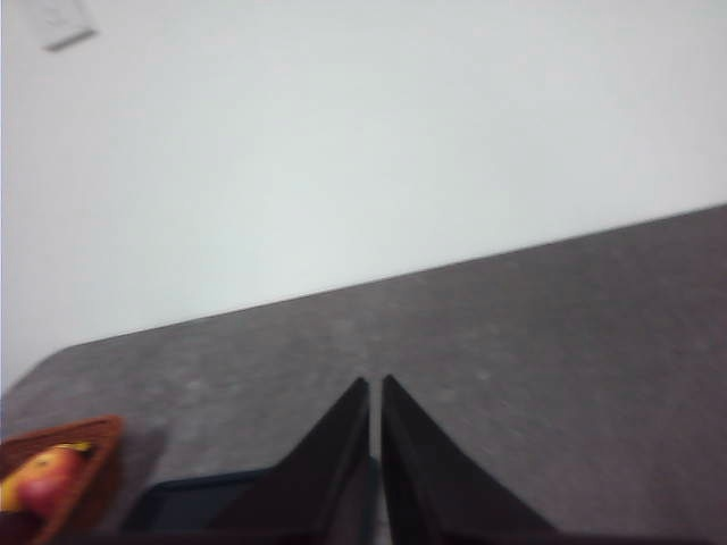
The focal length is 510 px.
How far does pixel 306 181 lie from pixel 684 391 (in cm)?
54.9

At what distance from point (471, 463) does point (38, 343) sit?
3.746ft

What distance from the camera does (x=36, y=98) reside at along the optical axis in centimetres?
77.0

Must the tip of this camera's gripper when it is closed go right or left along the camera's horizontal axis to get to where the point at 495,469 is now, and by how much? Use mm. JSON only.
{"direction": "right", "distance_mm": 106}

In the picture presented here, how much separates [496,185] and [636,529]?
0.48 m

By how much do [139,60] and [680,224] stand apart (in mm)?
782

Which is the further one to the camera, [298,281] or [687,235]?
[298,281]

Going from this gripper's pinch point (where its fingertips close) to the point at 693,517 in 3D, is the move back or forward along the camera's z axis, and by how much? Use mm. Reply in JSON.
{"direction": "forward", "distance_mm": 235}

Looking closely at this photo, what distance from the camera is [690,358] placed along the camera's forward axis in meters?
0.49

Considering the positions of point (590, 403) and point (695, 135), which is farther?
point (695, 135)

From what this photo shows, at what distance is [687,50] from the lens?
24.78 inches

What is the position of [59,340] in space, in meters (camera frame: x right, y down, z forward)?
(-0.601, 0.133, 0.990)

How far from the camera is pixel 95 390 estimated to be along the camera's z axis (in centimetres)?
80.0

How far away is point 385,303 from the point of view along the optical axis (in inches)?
29.84

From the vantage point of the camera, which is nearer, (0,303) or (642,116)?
(642,116)

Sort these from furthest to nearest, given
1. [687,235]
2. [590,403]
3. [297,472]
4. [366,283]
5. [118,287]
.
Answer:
1. [118,287]
2. [366,283]
3. [687,235]
4. [590,403]
5. [297,472]

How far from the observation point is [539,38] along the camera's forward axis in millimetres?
646

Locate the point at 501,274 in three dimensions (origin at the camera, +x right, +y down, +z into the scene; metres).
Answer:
(0.183, 0.004, 0.728)

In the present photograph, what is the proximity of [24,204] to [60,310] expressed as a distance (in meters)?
0.21

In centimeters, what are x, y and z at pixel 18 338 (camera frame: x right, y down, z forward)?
(-69.1, 13.3, 100.5)

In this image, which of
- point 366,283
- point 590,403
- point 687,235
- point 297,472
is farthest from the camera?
point 366,283

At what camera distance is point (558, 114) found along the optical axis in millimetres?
683

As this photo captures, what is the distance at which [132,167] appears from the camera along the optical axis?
0.80m

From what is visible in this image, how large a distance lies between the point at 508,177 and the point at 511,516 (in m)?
0.70

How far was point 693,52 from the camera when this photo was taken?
63.0 cm

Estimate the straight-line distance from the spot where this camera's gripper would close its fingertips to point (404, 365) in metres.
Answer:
0.50

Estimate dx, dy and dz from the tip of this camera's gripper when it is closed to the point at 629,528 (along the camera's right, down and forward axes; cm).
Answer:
(18.2, 15.4, 24.2)
